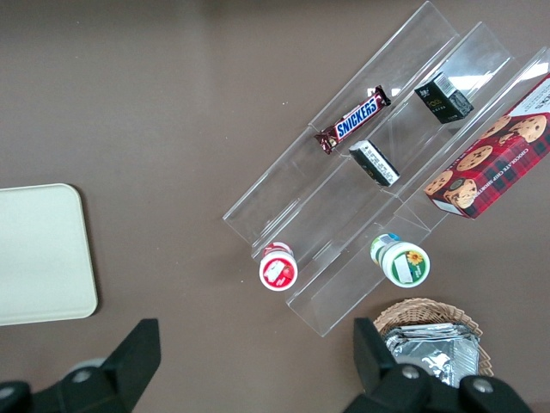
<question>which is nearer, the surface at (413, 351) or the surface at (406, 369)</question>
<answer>The surface at (406, 369).</answer>
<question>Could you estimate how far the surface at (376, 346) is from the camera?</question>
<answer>About 11.5cm.</answer>
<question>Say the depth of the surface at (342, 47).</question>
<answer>About 59.4cm.</answer>
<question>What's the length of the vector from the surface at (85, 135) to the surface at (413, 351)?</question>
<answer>About 68.8cm.</answer>
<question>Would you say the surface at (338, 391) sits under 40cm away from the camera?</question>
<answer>No.</answer>
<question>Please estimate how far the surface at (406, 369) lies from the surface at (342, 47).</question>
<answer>About 59.1cm.</answer>
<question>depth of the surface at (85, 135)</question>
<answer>About 60.4cm.</answer>
